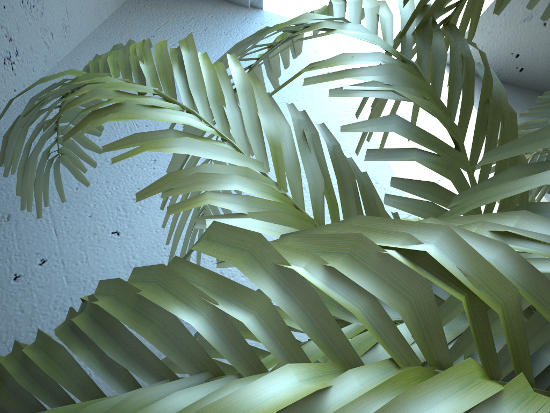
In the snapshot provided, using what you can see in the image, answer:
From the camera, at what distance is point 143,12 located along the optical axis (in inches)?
60.9

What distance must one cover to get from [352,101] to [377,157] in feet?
3.79

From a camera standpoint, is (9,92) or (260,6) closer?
(9,92)

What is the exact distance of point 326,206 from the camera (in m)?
1.12

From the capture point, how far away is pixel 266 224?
12.4 inches

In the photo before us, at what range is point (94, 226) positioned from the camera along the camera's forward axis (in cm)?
96

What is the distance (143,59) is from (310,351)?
0.88ft

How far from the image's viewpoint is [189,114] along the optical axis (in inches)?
13.8

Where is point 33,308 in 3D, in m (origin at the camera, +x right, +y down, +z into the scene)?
(-0.42, 0.18, 0.82)

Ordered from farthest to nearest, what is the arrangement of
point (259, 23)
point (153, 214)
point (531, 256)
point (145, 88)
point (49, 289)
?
point (259, 23) → point (153, 214) → point (49, 289) → point (145, 88) → point (531, 256)

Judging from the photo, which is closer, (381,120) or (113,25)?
(381,120)

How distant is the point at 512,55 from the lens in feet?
5.02

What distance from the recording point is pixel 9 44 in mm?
1069

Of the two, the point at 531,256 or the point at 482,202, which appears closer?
the point at 531,256

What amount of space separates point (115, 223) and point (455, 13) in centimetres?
77

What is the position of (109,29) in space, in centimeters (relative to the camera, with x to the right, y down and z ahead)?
(-50, -53, 144)

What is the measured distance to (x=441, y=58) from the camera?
0.36 m

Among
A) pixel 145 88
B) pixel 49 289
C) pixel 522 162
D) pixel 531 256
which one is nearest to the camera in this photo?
pixel 531 256

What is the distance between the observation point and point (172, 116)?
1.11 ft

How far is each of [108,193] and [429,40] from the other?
815 mm

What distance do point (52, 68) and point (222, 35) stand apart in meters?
0.54

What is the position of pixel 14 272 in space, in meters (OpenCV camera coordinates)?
(-0.47, 0.12, 0.86)

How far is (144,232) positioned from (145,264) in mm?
81
